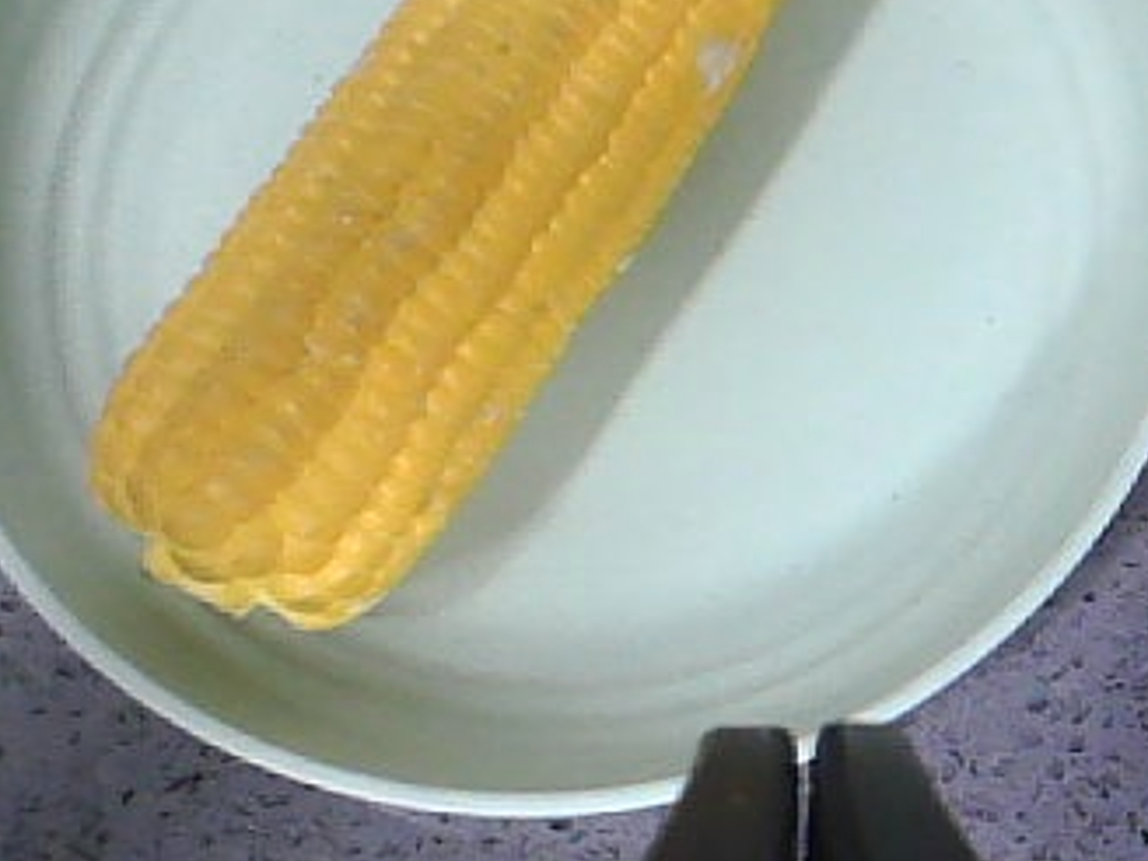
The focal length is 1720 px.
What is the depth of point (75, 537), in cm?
24.9
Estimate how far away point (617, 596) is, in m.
0.260
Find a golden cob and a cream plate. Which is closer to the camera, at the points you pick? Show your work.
Golden cob: pixel (362, 344), depth ≈ 22.6 cm
Cream plate: pixel (866, 397), depth ≈ 27.0 cm
Comparison: 22.6 < 27.0
Closer to the camera: golden cob
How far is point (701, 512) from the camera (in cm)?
26.4
